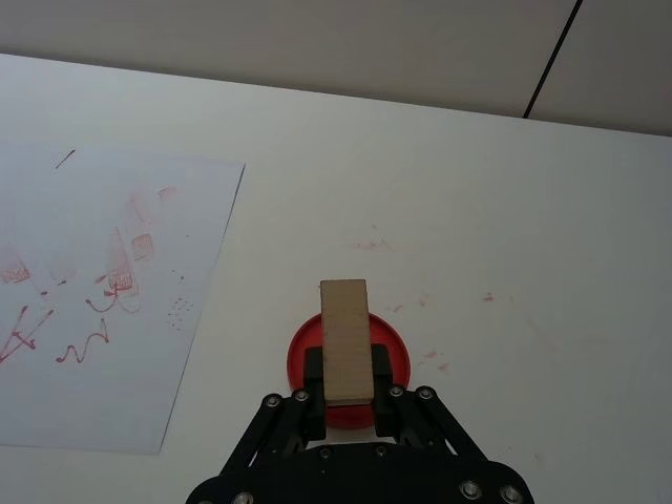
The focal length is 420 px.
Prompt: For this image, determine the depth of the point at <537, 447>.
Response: About 0.216m

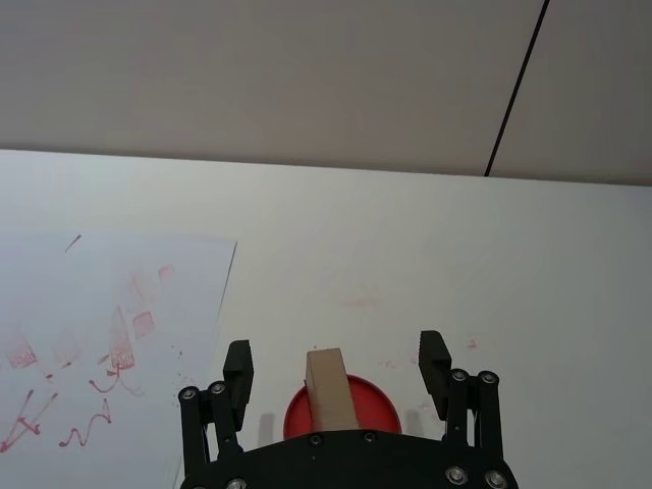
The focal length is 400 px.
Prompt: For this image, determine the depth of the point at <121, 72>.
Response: About 0.366m

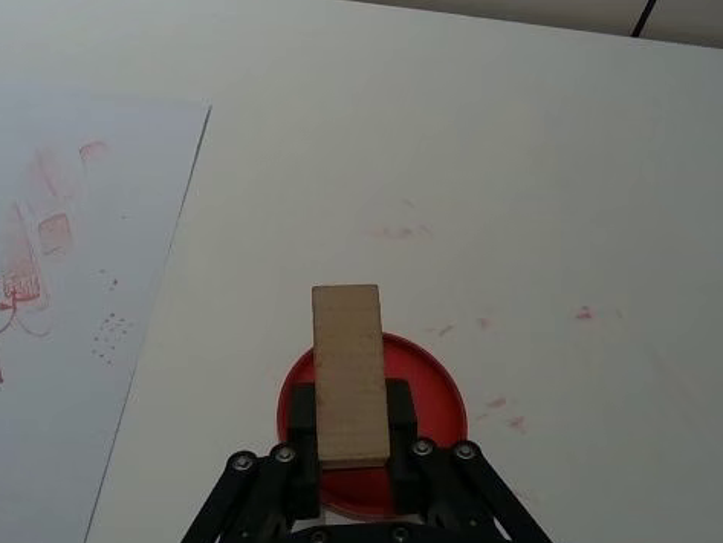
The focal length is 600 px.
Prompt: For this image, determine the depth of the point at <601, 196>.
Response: About 0.290m

